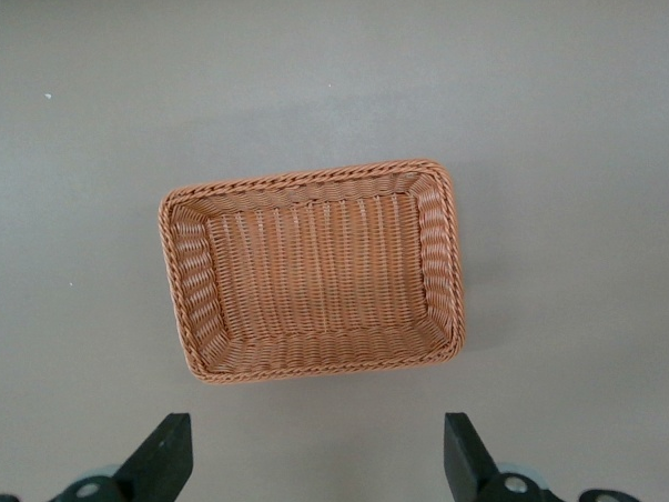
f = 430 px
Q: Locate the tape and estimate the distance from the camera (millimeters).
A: No tape in view
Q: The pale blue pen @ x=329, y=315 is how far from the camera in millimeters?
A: No pale blue pen in this image
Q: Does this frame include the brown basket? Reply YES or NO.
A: YES
